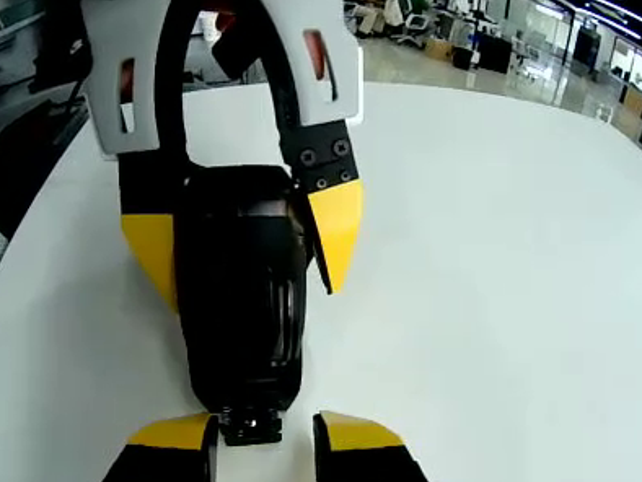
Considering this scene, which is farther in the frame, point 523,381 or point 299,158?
point 523,381

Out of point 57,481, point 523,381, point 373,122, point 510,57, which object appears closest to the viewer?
point 57,481

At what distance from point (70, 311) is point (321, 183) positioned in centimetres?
16.2

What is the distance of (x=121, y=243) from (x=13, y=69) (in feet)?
4.254

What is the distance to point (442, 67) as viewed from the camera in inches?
139.62

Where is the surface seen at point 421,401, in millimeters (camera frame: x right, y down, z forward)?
(51, 75, 148)

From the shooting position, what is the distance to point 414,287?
0.657 ft

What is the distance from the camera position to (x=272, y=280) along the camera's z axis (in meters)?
0.105

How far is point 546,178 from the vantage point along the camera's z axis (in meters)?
0.332

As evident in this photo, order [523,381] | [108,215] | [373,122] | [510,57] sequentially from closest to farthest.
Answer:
1. [523,381]
2. [108,215]
3. [373,122]
4. [510,57]

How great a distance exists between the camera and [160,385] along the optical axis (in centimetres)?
14.0

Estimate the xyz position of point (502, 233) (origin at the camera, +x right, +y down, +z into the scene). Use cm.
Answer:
(14.5, -0.7, 24.8)

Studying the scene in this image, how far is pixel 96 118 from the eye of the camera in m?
0.095

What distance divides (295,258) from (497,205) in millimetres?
236

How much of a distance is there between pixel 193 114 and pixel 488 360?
372 mm

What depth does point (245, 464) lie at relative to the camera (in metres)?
0.120

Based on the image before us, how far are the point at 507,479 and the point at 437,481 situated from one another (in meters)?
0.040

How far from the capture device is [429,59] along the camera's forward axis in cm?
378.9

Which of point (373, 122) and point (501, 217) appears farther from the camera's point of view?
point (373, 122)

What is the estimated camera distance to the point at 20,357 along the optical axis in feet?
0.430

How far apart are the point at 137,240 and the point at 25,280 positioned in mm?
146

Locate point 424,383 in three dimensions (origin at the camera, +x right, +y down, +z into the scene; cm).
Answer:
(5.3, 6.9, 15.6)

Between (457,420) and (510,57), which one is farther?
(510,57)
